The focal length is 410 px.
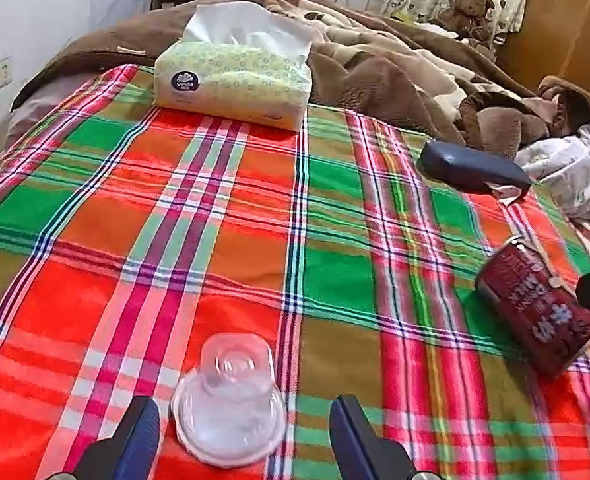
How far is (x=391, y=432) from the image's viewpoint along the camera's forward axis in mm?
163

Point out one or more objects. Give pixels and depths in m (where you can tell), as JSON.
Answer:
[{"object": "tissue pack", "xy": [231, 78], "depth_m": 0.327}, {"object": "plaid bedspread", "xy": [132, 259], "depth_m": 0.197}, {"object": "dark blue case", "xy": [474, 164], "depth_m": 0.370}, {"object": "can", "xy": [540, 312], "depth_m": 0.206}, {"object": "clear plastic cup", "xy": [228, 409]}]

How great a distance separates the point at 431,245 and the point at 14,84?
4.426ft

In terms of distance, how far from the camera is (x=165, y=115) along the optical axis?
13.05 inches

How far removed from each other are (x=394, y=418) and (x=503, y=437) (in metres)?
0.067

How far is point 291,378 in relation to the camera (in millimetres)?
169

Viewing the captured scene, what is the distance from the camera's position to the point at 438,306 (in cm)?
23.4

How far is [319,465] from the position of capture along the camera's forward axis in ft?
0.468

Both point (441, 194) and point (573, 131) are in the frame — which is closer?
point (441, 194)

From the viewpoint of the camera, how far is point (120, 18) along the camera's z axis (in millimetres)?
1623

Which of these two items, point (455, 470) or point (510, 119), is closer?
point (455, 470)

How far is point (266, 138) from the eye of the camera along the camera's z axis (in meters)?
0.338

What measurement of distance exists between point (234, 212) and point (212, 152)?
74 mm

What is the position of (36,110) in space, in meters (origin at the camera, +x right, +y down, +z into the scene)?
(-0.321, -0.180, 0.427)

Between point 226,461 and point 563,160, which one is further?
point 563,160

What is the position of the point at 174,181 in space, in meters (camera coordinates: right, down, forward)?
(-0.078, -0.039, 0.258)

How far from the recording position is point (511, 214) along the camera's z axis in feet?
1.215

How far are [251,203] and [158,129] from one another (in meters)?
0.118
